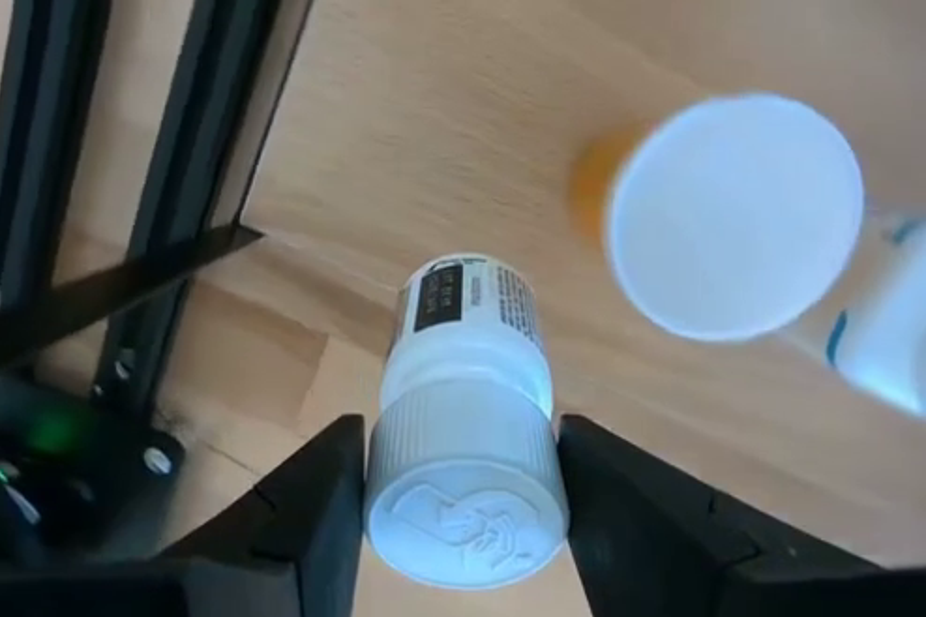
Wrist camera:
A gripper closing on the white cap at pixel (465, 505) needs an opening of about 3 cm.
The z-distance from the camera to the white cap at pixel (465, 505) is 9 cm.
